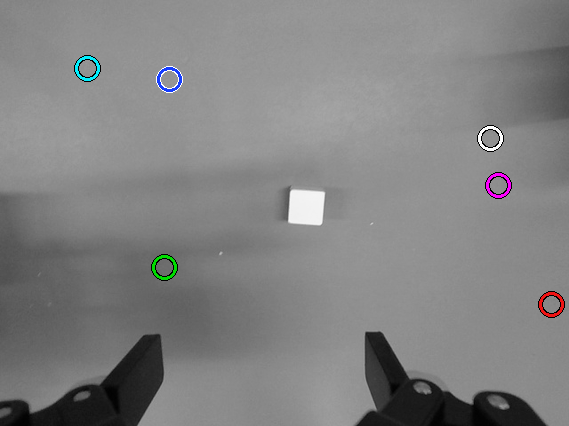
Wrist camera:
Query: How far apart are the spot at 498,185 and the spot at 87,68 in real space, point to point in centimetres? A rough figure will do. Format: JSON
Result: {"value_cm": 64}
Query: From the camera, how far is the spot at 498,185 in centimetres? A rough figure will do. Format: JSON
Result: {"value_cm": 53}
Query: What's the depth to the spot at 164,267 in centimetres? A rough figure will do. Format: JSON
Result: {"value_cm": 56}
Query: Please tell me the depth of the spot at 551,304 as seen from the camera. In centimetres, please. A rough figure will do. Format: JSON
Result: {"value_cm": 57}
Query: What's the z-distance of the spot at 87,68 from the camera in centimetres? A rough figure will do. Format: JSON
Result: {"value_cm": 50}
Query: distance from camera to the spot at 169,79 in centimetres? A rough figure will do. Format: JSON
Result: {"value_cm": 50}
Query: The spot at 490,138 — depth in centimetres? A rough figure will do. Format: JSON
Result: {"value_cm": 51}
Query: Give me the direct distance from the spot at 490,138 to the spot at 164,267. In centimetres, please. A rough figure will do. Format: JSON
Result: {"value_cm": 55}
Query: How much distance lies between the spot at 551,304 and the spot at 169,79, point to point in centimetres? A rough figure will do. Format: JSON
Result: {"value_cm": 71}
